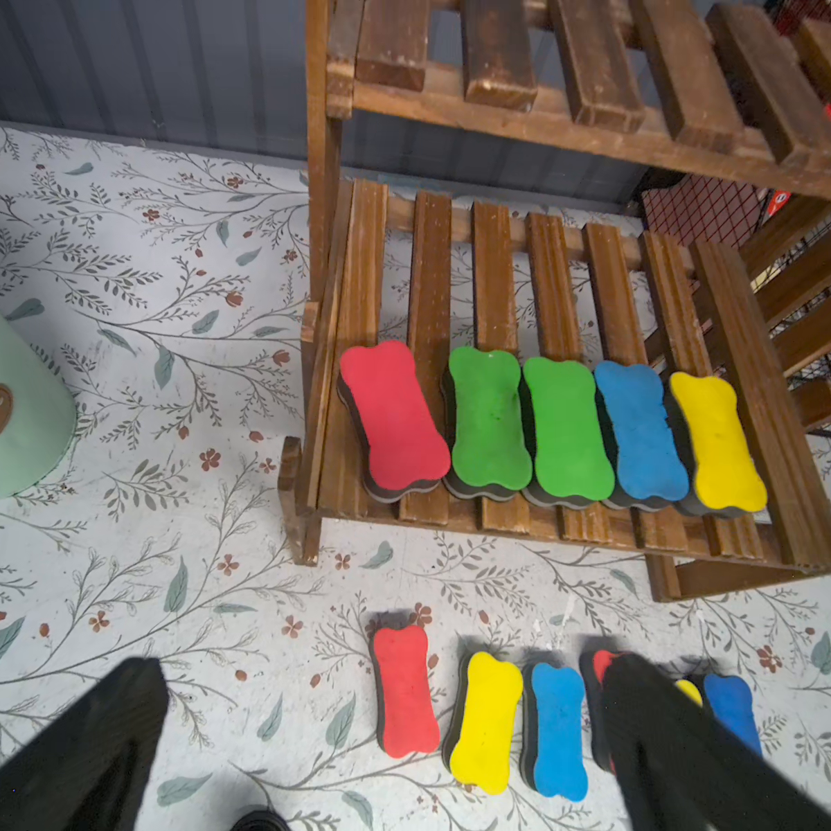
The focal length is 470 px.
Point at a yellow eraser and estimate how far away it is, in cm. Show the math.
Location: (480, 757)
Edges: (461, 719), (513, 727)
Span in pixels = √((513 − 461)² + (727 − 719)²) = 53 px
Physical span ≈ 3.4 cm
Depth = focal length × physical span ÷ span in pixels = 470 × 3.4 ÷ 53 = 30.2 cm
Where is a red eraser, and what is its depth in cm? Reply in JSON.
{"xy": [410, 734], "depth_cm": 29.3}
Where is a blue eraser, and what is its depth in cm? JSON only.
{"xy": [554, 682], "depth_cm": 31.7}
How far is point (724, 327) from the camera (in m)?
0.295
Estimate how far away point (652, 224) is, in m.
0.533
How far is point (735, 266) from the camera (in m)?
0.322
